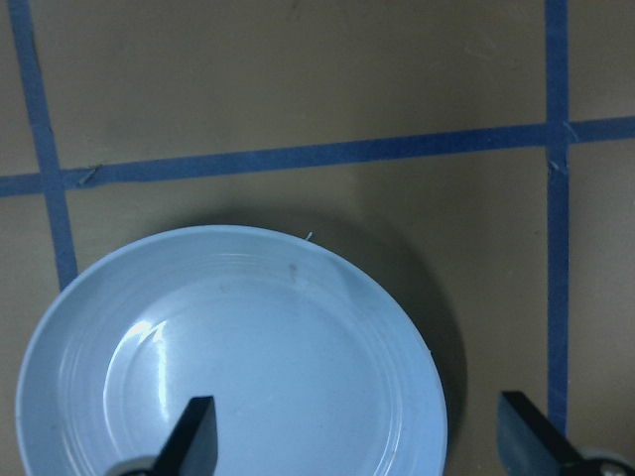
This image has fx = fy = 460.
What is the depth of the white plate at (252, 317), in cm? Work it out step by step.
Physical size ≈ 18.0 cm
Opposite edges: (28, 351), (428, 351)
Size in the image = 428 - 28 = 400 px
Depth = focal length · physical size / size in the image = 460 · 18.0 / 400 = 20.7 cm
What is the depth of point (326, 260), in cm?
20.7
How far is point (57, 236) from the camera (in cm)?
22.5
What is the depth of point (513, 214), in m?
0.216
